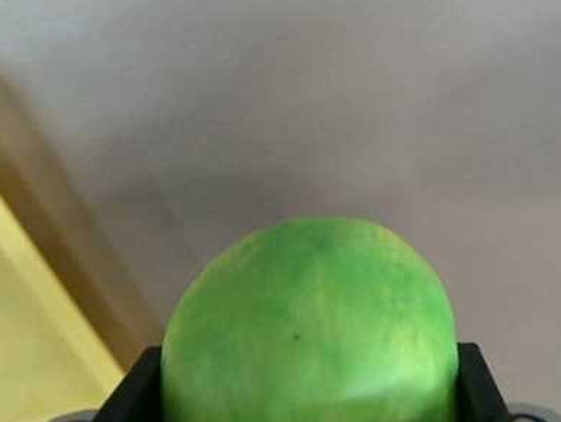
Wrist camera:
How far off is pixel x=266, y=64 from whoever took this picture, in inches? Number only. 10.2
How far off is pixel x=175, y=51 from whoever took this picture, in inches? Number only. 10.3
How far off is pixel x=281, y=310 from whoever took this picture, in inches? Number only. 5.1
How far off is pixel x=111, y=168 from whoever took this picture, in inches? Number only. 11.7
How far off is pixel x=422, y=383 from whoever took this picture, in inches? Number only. 5.0
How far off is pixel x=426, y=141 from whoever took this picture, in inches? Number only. 10.6
